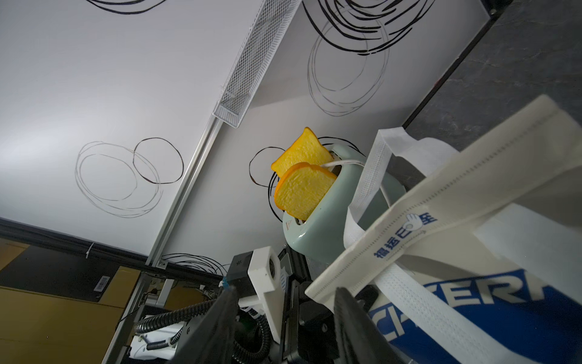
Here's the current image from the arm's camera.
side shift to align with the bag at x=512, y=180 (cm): 12.7 to the right
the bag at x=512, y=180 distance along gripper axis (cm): 4.1
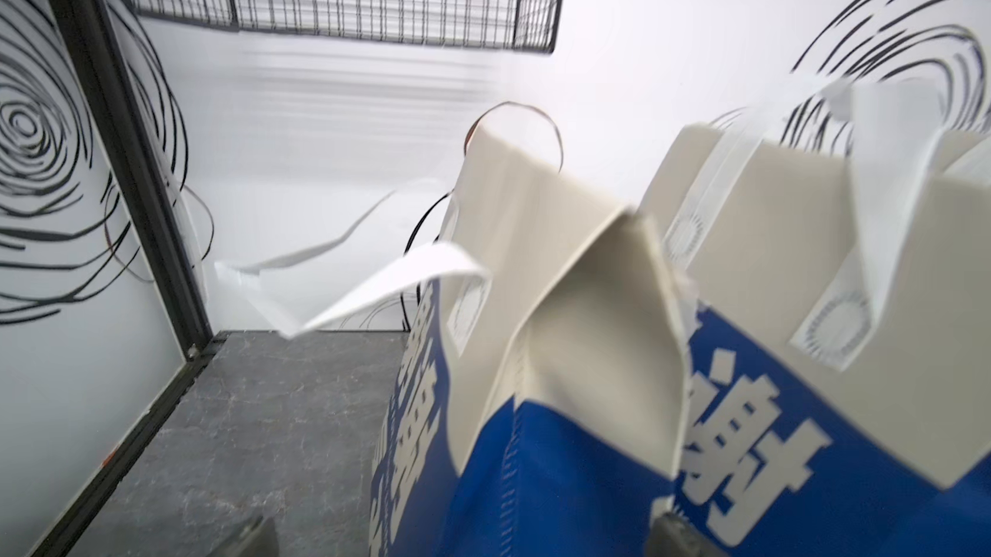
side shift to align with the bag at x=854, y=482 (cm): 14.2 to the right
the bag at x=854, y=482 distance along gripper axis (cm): 3.8
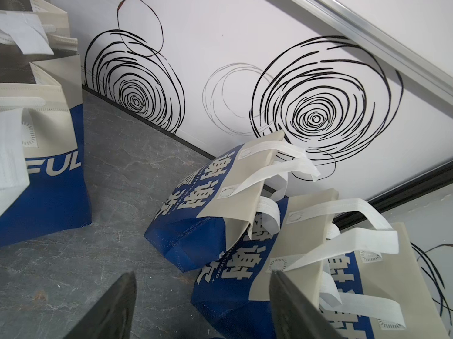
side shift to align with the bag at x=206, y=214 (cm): 0.2 to the right
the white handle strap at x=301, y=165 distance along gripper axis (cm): 20.4
